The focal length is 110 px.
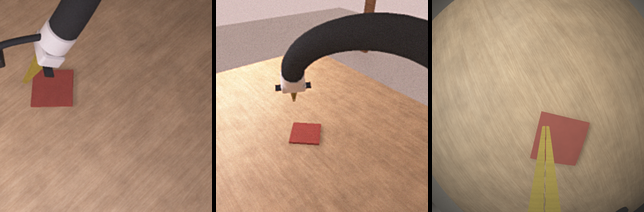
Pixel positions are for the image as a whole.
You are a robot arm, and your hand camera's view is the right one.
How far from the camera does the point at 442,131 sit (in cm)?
23.3

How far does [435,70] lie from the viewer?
0.226 m

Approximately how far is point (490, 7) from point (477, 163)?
431 mm

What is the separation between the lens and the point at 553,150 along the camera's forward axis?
21.4 cm

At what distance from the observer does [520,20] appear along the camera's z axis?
8.29 inches

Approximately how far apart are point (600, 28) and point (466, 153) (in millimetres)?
475

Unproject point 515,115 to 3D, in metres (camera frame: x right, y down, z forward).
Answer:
(-0.046, 0.018, 0.221)

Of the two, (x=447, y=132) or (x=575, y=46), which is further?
(x=447, y=132)

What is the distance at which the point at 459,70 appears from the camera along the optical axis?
0.729 feet

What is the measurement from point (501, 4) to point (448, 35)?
0.633 ft

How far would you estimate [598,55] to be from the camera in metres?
0.208

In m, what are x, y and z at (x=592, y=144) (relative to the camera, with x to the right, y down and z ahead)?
(0.123, 0.087, 0.218)

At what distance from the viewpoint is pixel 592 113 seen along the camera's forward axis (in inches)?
8.47

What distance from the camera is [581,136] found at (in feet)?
0.690

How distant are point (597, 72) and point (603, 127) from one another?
0.407 feet

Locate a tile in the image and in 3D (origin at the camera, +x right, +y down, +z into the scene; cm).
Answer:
(562,138), at (4.8, 6.4, 21.2)

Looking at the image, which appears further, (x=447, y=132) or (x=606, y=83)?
(x=447, y=132)
